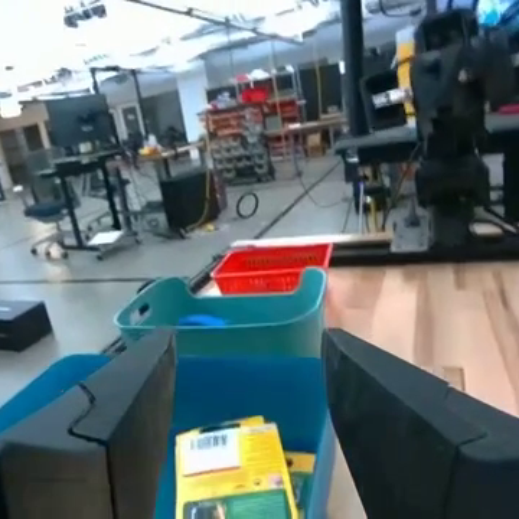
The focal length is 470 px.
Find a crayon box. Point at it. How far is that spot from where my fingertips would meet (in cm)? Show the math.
Where the fingertips would meet: at (248, 346), depth ≈ 11.0 cm
Crayon box: at (231, 469), depth ≈ 30.0 cm
Ahead = object depth - fingertip depth = 30.0 - 11.0 = 19.0 cm
Right of the fingertips ≈ 0.7 cm
Down from the fingertips ≈ 11.3 cm
Distance = √(ahead² + right² + down²) = √(19.0² + 0.7² + 11.3²) = 22.1 cm
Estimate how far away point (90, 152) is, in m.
3.766
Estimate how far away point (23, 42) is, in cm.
446.1
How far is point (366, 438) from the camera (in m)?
0.082
